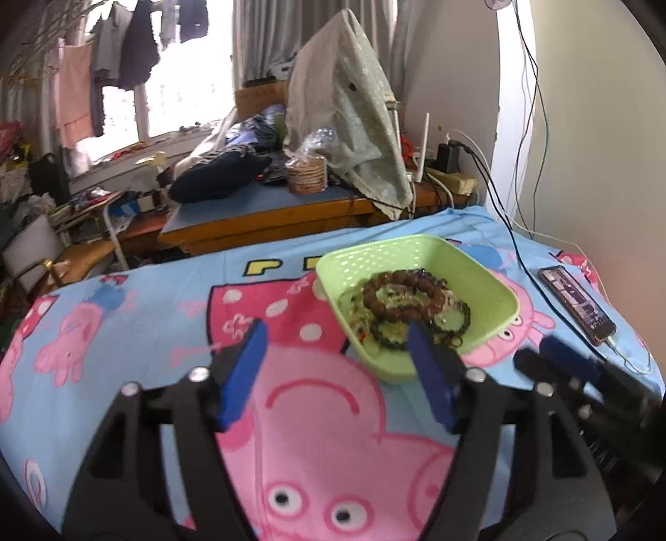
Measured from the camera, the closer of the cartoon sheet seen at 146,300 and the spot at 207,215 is the cartoon sheet seen at 146,300.
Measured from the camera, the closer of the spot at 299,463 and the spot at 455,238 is the spot at 299,463.
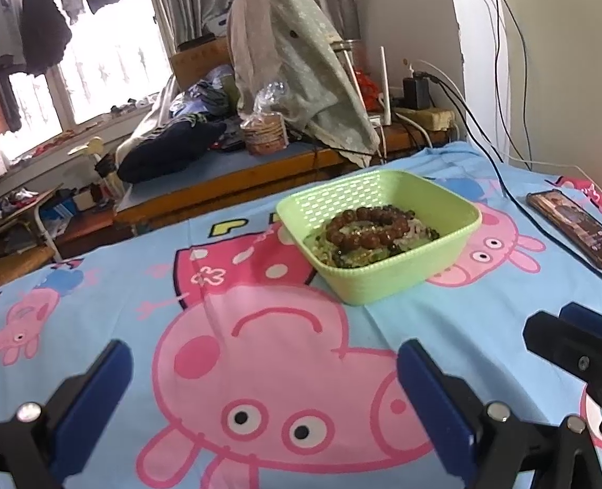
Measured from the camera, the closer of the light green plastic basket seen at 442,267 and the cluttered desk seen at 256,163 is the light green plastic basket.
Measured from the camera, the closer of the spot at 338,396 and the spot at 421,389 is the spot at 421,389.
